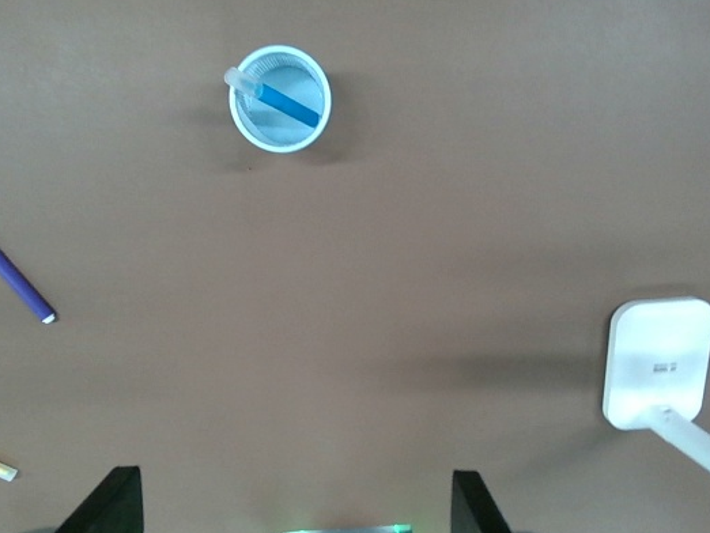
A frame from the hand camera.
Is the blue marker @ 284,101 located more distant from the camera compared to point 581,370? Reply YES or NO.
NO
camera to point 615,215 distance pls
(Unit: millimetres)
It's 614 millimetres away.
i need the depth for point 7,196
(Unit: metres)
Somewhere near 0.572 metres.
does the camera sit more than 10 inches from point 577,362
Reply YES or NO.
YES
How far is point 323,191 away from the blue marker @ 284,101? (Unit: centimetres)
Roughly 11.5 centimetres.
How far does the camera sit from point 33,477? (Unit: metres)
Estimated at 0.657 metres.
